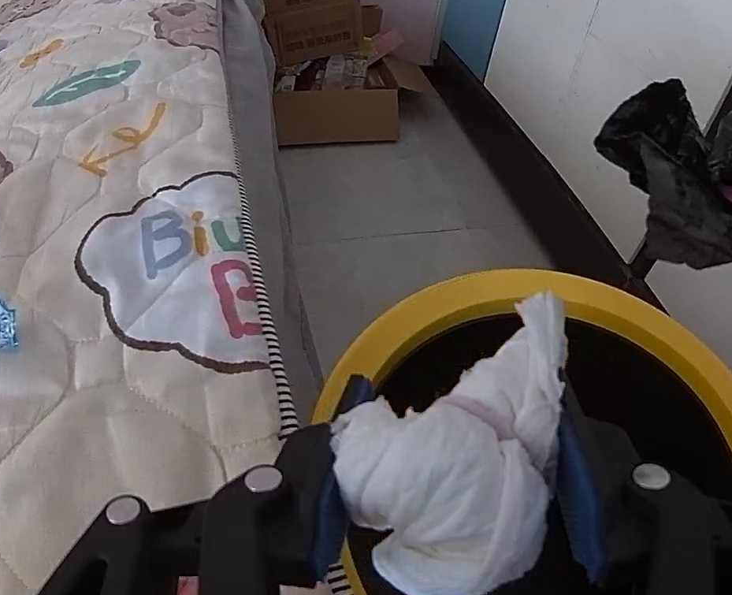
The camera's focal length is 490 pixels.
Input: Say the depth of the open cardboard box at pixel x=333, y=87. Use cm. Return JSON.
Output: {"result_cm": 133.7}
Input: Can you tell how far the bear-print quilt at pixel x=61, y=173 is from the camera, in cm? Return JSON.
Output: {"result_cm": 27.6}
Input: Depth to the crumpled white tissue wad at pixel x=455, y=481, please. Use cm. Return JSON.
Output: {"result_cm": 8.4}
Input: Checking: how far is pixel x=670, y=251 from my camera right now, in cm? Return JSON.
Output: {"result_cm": 9.6}
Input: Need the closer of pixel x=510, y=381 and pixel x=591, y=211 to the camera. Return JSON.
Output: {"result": "pixel x=510, y=381"}
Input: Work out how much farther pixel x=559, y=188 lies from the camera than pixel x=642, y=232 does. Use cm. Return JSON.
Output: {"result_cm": 22.0}
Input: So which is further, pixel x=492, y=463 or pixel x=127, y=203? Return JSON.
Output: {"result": "pixel x=127, y=203"}
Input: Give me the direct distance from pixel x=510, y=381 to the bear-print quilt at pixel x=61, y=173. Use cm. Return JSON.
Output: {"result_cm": 31.4}
